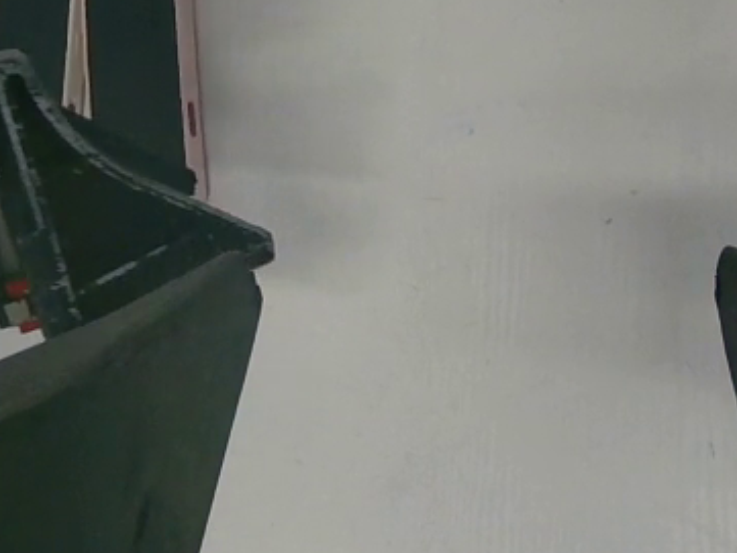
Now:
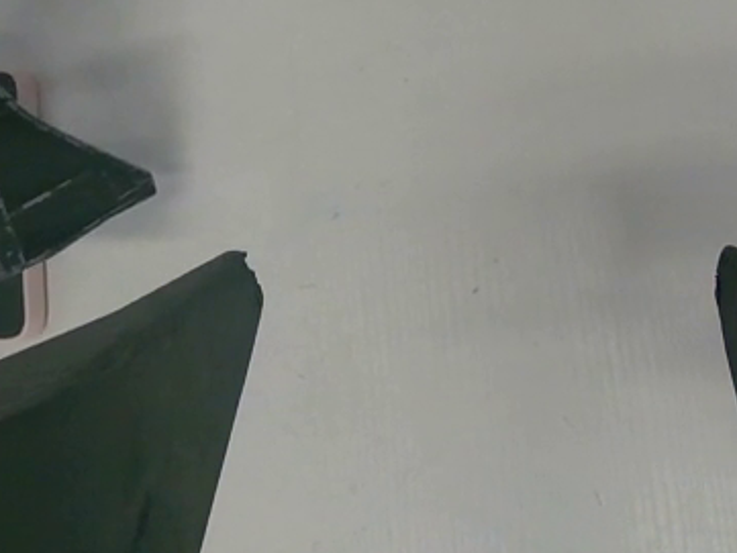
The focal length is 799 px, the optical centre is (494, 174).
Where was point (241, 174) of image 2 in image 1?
[381, 81]
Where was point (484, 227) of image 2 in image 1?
[626, 158]
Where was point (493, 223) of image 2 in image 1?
[636, 155]
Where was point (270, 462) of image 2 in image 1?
[376, 369]
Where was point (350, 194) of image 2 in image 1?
[489, 112]
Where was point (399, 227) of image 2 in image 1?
[536, 149]
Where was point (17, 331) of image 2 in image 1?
hidden
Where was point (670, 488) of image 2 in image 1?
out of view
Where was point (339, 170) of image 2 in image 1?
[482, 86]
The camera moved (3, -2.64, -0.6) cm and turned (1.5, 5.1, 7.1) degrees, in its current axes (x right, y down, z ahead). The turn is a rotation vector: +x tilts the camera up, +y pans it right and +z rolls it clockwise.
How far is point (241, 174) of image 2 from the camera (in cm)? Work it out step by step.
Match in image 1: (381, 81)
Lens distortion: small
Corrected for the turn = (381, 81) rotated by (-1.5, -5.1, -7.1) degrees = (298, 120)
Parallax in x = 298 - 241 = 57 px
Pixels from centre = 298 - 494 = -196 px
Depth = (focal length · move right - pixels from centre · move ahead) / parallax = (799 · 3 - (-196) · (-0.6)) / 57 = (2397 - 117.6) / 57 = 2279.4 / 57 = 40.0 cm
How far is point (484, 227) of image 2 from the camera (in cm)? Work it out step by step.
Match in image 1: (626, 158)
Lens distortion: small
Corrected for the turn = (626, 158) rotated by (-1.5, -5.1, -7.1) degrees = (552, 167)
Parallax in x = 552 - 484 = 68 px
Pixels from centre = 552 - 494 = 58 px
Depth = (focal length · move right - pixels from centre · move ahead) / parallax = (799 · 3 - 58 · (-0.6)) / 68 = (2397 - (-34.8)) / 68 = 2431.8 / 68 = 35.8 cm
